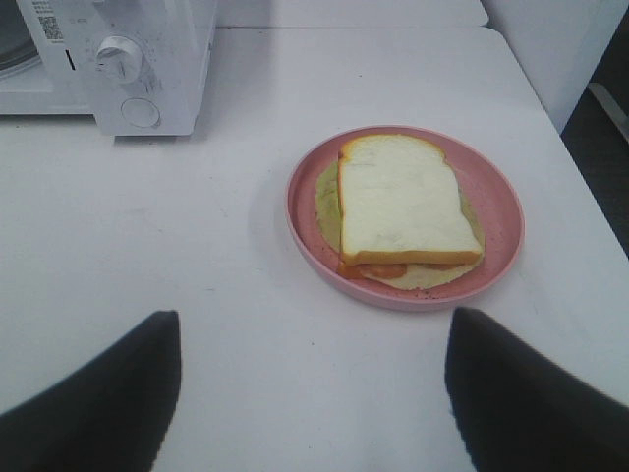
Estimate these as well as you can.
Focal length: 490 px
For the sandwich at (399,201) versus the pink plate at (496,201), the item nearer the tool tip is the sandwich.
